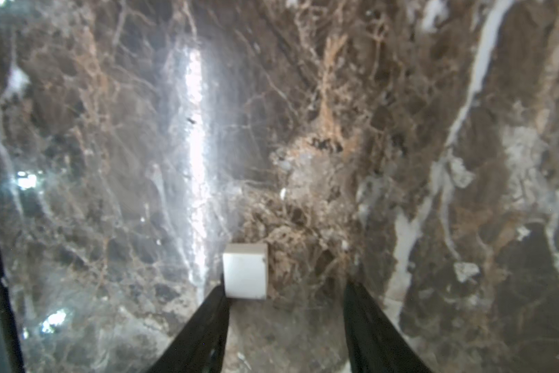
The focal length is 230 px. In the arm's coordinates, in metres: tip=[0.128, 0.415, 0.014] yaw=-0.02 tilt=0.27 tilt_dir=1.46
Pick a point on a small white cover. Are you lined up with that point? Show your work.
Small white cover: pixel (244, 270)
Where the gripper would land: (289, 292)
Gap right in the picture ≈ -0.018 m
Gap up in the picture ≈ 0.012 m
Picture right, in the arm's axes = (cos(yaw), sin(yaw)) = (cos(-0.02), sin(-0.02)) = (1.000, -0.020)
Picture up, in the arm's axes = (-sin(yaw), cos(yaw)) = (0.020, 1.000)
Move = gap right × picture right + gap up × picture up = -0.018 × (1.000, -0.020) + 0.012 × (0.020, 1.000) = (-0.018, 0.012) m
Goal = tip + move = (0.128, 0.415) + (-0.018, 0.012) = (0.110, 0.427) m
Length of the move = √((-0.018)² + 0.012²) = 0.022 m
Lined up (within 0.02 m)? 0.022 ≥ 0.02, so no
